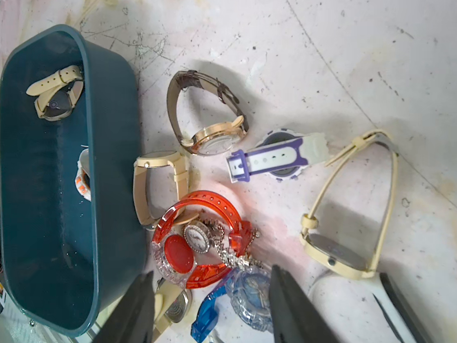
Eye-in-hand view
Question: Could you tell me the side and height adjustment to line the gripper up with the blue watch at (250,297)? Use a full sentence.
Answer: To point right at the blue watch at (250,297), I need to shift 0.026m to the right and 0.083m down.

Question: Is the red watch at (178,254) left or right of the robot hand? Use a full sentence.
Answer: In the photo, the red watch at (178,254) is found to the left of the gripper.

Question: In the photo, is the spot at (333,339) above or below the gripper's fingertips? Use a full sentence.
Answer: The spot at (333,339) appears below the gripper's fingertips in the photo.

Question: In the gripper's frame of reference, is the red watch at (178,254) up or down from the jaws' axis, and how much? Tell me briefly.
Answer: Shift 0.080m down.

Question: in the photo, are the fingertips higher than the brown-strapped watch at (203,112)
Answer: No.

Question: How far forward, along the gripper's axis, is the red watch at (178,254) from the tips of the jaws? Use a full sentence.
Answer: In the gripper's forward direction, the gap from the tips to the red watch at (178,254) measures 0.082m.

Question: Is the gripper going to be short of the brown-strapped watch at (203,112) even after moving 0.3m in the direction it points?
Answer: no

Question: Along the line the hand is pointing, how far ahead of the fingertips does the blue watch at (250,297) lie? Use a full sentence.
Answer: Along the tool axis, the blue watch at (250,297) sits beyond the tool tip by 0.053m.

